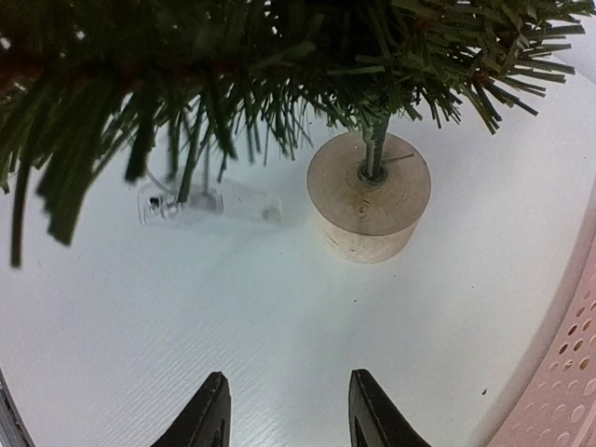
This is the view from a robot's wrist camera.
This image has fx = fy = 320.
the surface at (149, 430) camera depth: 7 inches.
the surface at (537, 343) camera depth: 6 inches.
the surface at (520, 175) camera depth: 9 inches.
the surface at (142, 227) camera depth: 10 inches.
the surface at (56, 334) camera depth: 8 inches.
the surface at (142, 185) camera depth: 10 inches.
